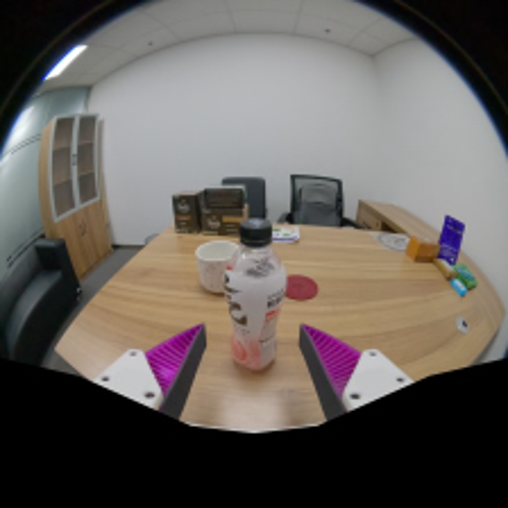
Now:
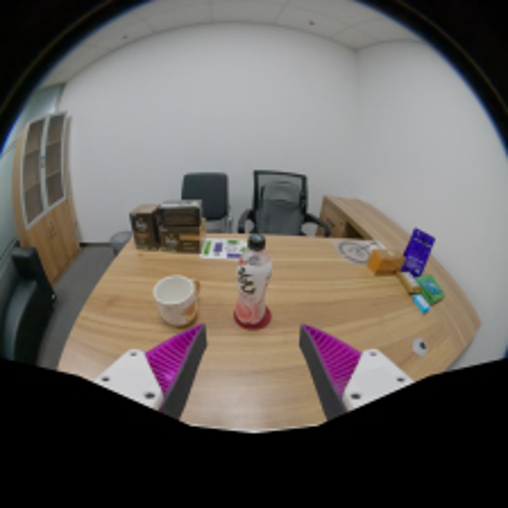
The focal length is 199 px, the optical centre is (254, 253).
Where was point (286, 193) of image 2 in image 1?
[323, 196]
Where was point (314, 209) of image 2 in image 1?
[350, 213]
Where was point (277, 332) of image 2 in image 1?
[325, 302]
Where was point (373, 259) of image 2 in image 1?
[410, 247]
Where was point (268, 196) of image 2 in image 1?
[306, 198]
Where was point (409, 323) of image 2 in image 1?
[450, 303]
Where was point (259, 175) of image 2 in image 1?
[296, 179]
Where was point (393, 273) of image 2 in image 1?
[430, 260]
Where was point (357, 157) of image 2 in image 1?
[387, 163]
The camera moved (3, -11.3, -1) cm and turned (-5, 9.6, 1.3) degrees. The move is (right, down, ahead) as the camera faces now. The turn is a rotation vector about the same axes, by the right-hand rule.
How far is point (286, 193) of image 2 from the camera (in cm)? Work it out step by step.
Match in image 1: (323, 196)
Lens distortion: too large to triangulate
Depth by eye ≈ 133.7 cm
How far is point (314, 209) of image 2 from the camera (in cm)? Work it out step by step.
Match in image 1: (350, 213)
Lens distortion: too large to triangulate
Depth by eye ≈ 192.7 cm
